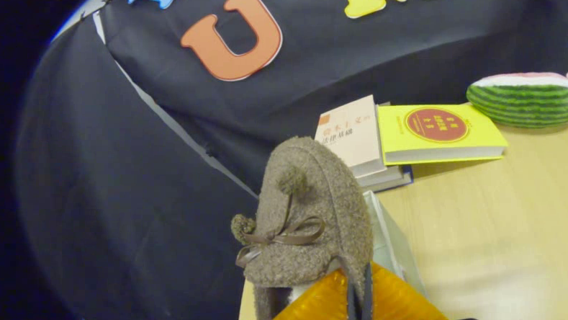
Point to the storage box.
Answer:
[393, 241]

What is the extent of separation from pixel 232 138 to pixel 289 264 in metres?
0.88

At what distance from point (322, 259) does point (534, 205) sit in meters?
0.41

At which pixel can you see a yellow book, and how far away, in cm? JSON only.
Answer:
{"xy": [440, 132], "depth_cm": 38.7}

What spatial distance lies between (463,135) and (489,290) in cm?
34.8

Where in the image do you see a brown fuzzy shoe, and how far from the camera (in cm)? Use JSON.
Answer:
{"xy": [310, 212], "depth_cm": 14.5}

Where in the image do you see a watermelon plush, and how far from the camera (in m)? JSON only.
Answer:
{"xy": [526, 100], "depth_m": 0.252}

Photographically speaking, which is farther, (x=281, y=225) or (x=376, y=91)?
(x=376, y=91)

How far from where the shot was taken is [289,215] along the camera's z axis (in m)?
0.15

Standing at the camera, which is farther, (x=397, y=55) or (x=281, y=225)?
(x=397, y=55)

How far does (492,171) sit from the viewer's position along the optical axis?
324 millimetres

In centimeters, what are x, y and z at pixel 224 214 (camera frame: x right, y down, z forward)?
(-28.2, 27.1, 101.0)

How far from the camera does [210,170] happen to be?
996 millimetres

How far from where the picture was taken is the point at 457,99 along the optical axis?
55.3 centimetres

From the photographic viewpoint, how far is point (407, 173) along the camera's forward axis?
1.439 ft

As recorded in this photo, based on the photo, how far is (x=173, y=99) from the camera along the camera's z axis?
903 mm

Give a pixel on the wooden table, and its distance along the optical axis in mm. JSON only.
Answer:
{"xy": [537, 233], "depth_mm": 177}

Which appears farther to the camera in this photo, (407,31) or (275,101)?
(275,101)

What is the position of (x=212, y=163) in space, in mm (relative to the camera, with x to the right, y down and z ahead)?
(-332, 16, 1020)

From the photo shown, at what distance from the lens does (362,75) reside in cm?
62.5

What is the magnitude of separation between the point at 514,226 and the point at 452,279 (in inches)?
6.00

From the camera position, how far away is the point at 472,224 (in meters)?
0.29
